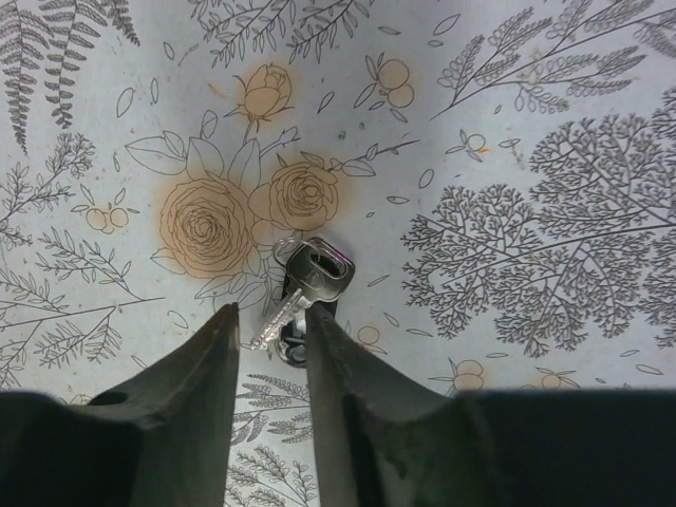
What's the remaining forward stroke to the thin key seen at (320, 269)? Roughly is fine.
3 centimeters
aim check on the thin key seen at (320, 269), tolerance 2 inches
Yes
